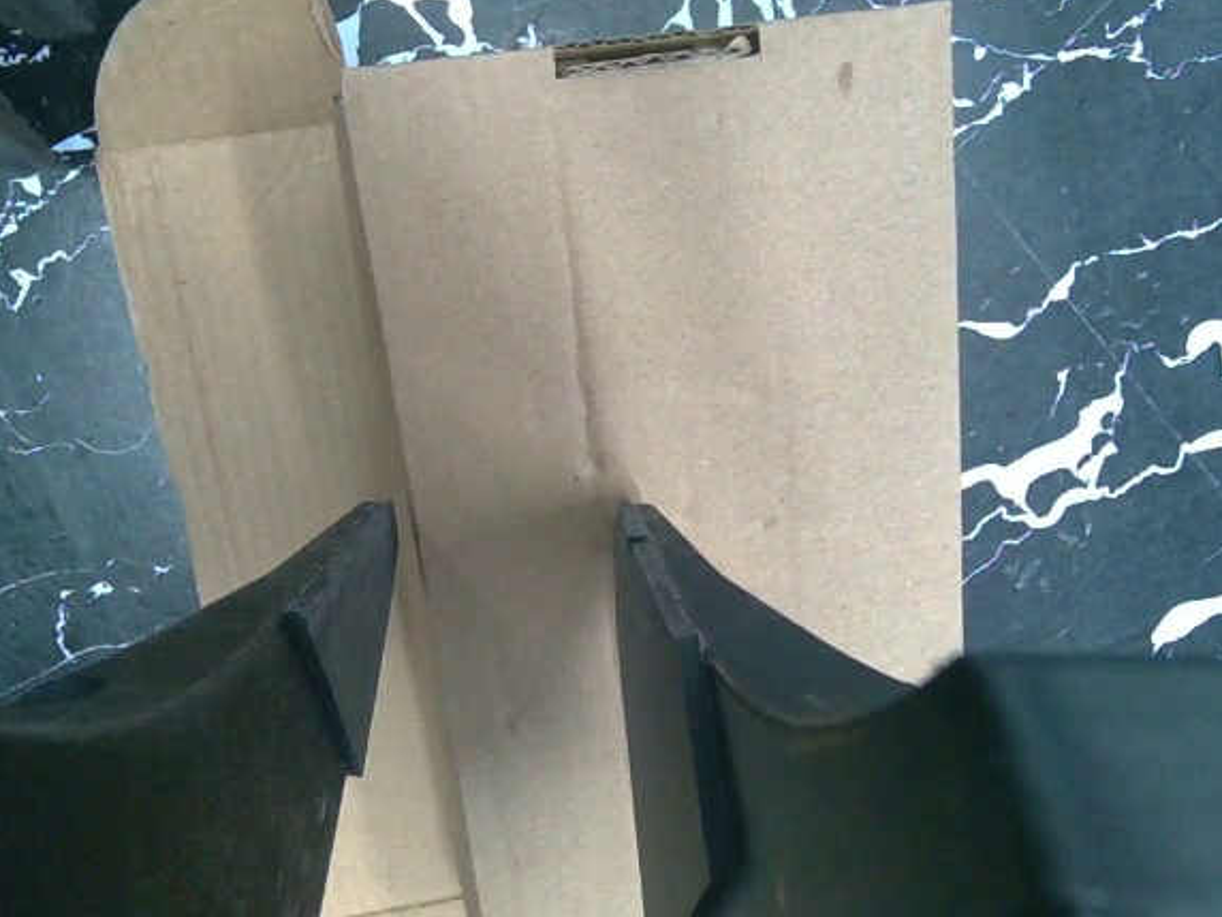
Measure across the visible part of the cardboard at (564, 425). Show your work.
Actual size ≈ 14.7 cm
Edges: (163, 434), (955, 418)
Size in pixels = sqrt((955 - 163)^2 + (434 - 418)^2) = 792 px
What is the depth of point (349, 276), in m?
0.183
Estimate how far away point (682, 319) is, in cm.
14.2
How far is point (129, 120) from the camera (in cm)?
16.7
